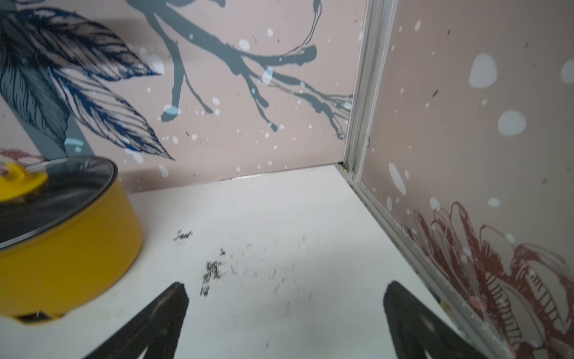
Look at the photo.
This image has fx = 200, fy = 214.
how far do I still have to push forward to be even with the yellow pot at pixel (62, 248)
A) 2.0 inches B) 1.2 inches C) 3.6 inches D) 6.3 inches
C)

Estimate the left/right move needed to align the gripper with the yellow pot.
A) left: 9.1 inches B) right: 9.1 inches
A)

